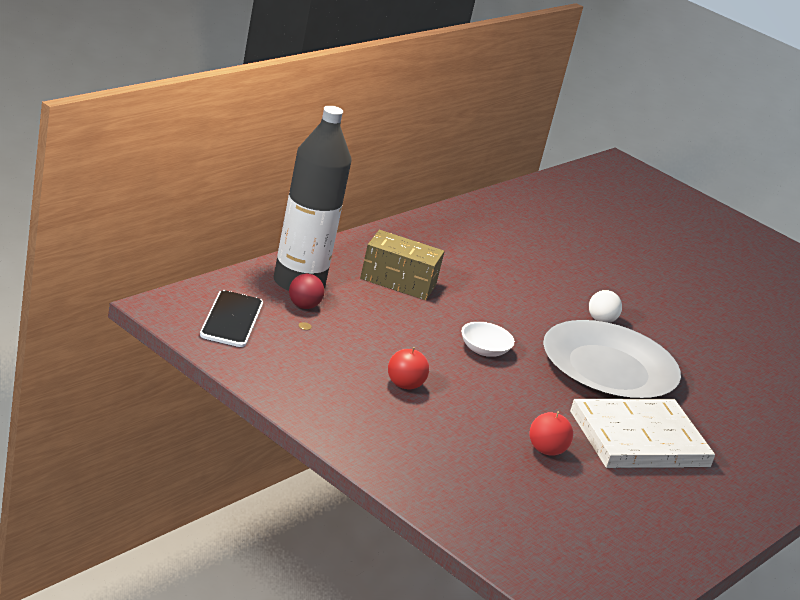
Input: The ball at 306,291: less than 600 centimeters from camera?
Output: yes
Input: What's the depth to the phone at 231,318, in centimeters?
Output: approximately 241 centimeters
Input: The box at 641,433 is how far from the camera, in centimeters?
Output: approximately 234 centimeters
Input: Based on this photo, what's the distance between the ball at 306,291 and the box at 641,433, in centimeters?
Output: approximately 57 centimeters
